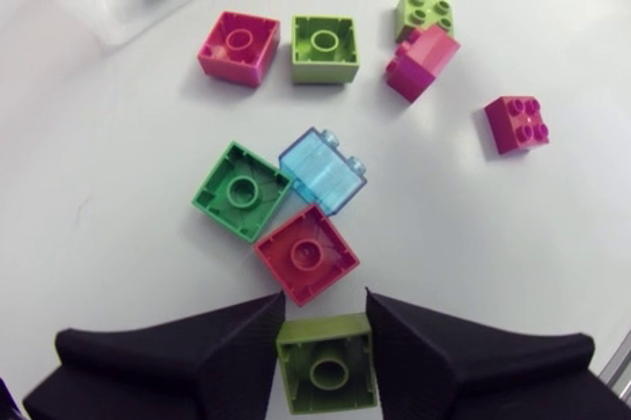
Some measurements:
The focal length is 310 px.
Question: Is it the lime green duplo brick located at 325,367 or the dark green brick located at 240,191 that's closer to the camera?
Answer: The lime green duplo brick

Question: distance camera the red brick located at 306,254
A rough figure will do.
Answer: 5 inches

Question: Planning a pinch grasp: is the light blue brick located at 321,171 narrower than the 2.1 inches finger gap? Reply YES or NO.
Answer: YES

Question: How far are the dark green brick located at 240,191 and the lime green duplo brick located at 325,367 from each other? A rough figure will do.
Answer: 3 inches

